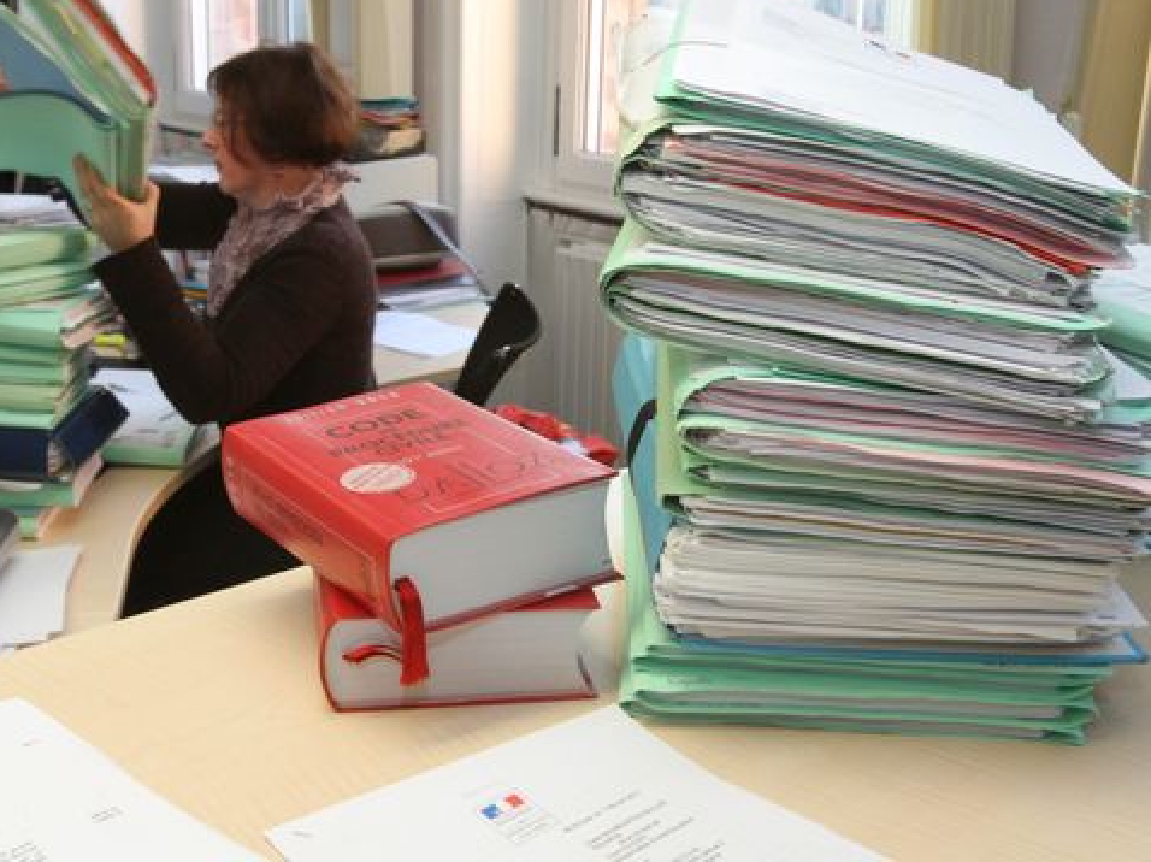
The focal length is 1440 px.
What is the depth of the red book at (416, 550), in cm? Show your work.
Endpoints: (223, 474), (613, 474)
Real size ≈ 25.3 cm
Apparent size = 613 - 223 = 390 px
Depth = focal length × real size / apparent size = 1440 × 25.3 / 390 = 93.4 cm
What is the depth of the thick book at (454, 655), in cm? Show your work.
Endpoints: (320, 643), (592, 652)
Real size ≈ 17.2 cm
Apparent size = √((592 - 320)² + (652 - 643)²) = 272 px
Depth = focal length × real size / apparent size = 1440 × 17.2 / 272 = 91.1 cm
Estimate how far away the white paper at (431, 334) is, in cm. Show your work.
Endpoints: (374, 324), (470, 345)
Real size ≈ 19.1 cm
Apparent size = √((470 - 374)² + (345 - 324)²) = 98 px
Depth = focal length × real size / apparent size = 1440 × 19.1 / 98 = 280.7 cm
